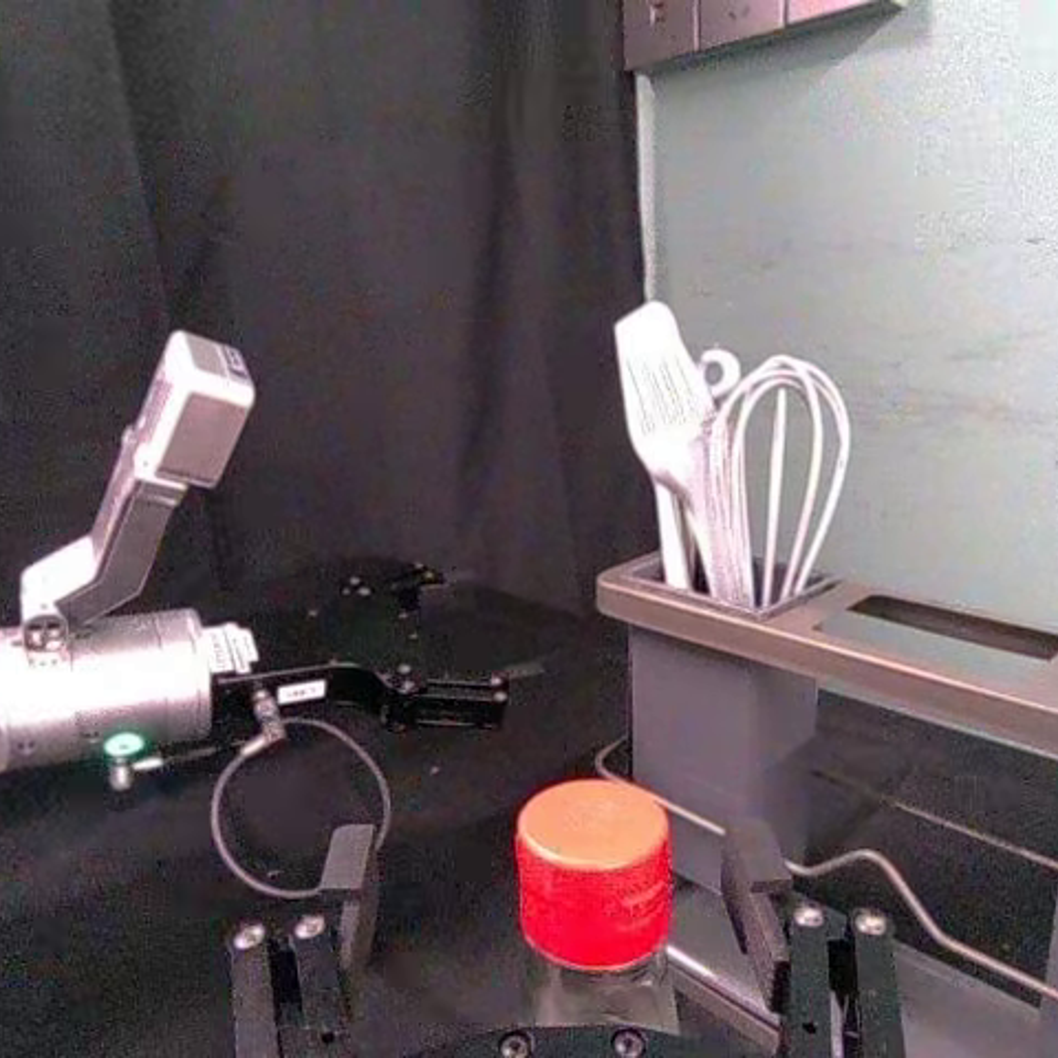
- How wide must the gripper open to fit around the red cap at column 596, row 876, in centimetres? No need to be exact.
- Somewhere near 3 centimetres.
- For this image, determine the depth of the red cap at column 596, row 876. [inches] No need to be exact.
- Estimated at 6 inches.
